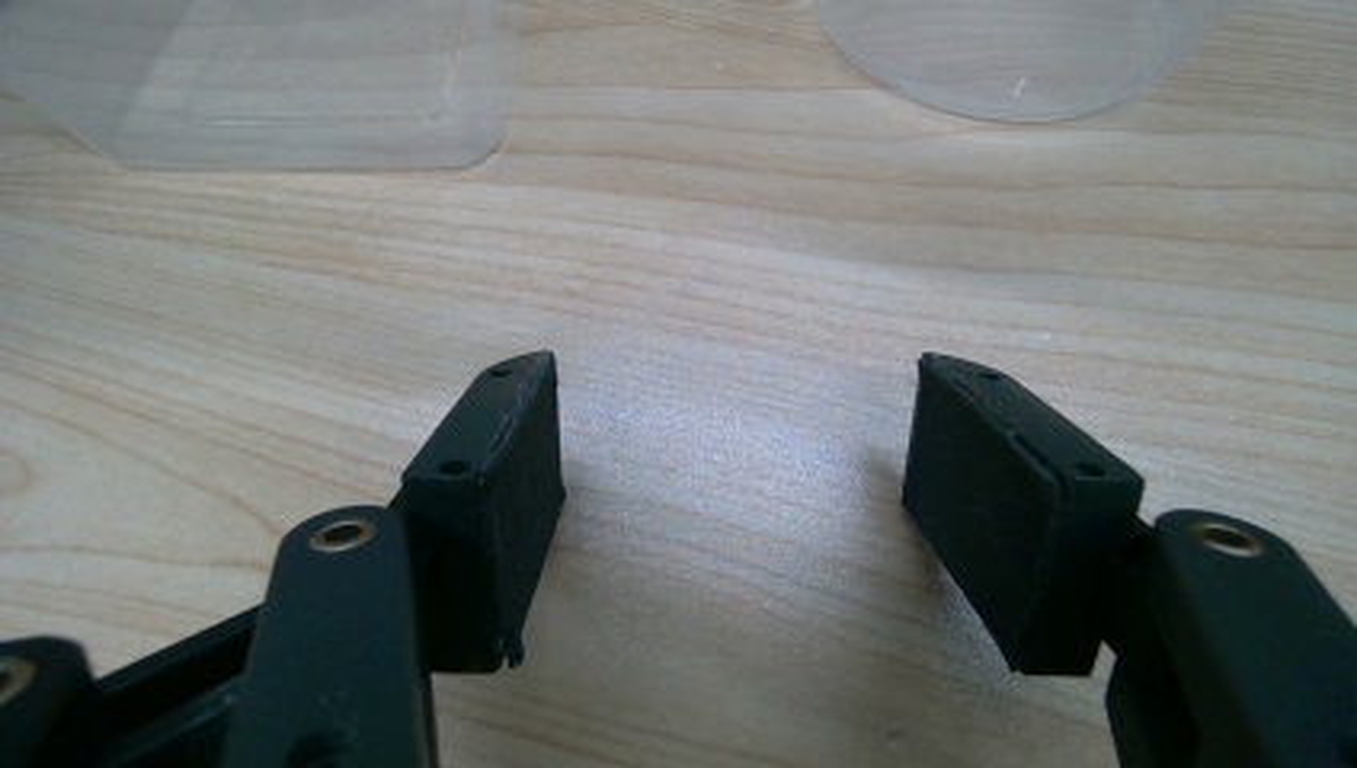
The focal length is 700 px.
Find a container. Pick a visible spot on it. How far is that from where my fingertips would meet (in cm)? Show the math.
Where the fingertips would meet: at (732, 424), depth ≈ 11.2 cm
Container: at (1000, 59), depth ≈ 15.8 cm
Forward = object depth - fingertip depth = 15.8 - 11.2 = 4.6 cm
Right of the fingertips ≈ 6.5 cm
Down from the fingertips ≈ -8.1 cm
Distance = √(forward² + right² + down²) = √(4.6² + 6.5² + (-8.1)²) = 11.4 cm
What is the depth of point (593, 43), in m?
0.16
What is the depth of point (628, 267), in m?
0.13
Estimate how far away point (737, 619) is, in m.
0.10
